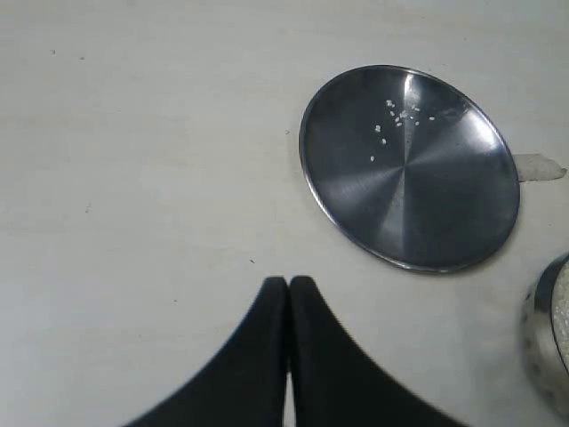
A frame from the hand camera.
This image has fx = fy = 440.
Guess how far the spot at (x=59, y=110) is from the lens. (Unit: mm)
337 millimeters.

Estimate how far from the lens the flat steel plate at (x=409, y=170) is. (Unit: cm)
38.5 centimeters.

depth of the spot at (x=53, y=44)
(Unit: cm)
36.1 centimeters.

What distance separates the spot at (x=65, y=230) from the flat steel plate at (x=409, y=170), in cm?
27.6 centimeters.

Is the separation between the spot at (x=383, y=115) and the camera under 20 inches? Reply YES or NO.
YES.

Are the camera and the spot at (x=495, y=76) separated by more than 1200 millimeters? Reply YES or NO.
NO.

